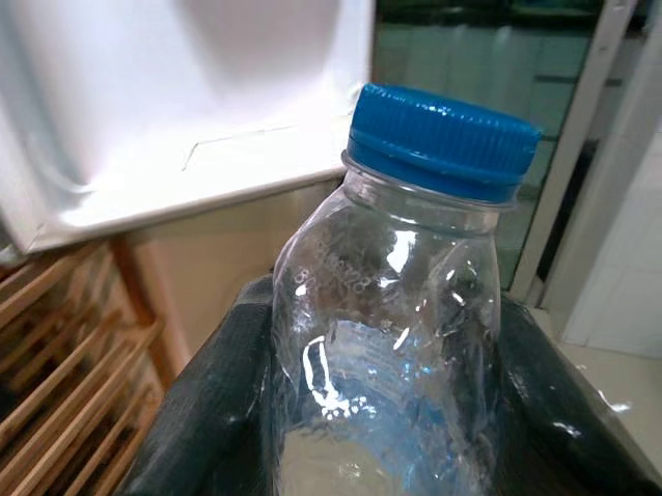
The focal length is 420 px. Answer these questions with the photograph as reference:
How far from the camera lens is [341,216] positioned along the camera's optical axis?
0.245ft

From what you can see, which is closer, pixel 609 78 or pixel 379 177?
pixel 379 177

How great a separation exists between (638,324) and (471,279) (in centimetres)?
117.4

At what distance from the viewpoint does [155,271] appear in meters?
0.571

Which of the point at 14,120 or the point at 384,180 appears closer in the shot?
the point at 384,180

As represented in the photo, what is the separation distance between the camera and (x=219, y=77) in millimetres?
412

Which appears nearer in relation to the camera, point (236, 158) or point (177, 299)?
point (236, 158)

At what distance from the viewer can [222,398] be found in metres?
0.059

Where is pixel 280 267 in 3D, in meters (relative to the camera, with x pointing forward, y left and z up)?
(0.083, 0.010, -0.004)

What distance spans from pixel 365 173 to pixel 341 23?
41.9 cm

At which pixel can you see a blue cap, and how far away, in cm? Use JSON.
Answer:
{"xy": [443, 140], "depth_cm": 6.1}

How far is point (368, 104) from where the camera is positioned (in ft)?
0.221

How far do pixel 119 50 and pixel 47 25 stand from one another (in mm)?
52

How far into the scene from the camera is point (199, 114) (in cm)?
42.1

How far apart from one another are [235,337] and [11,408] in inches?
22.87

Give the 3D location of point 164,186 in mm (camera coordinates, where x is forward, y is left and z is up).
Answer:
(423, 167, 62)

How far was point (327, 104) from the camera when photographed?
467 millimetres

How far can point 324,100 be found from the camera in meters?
0.463
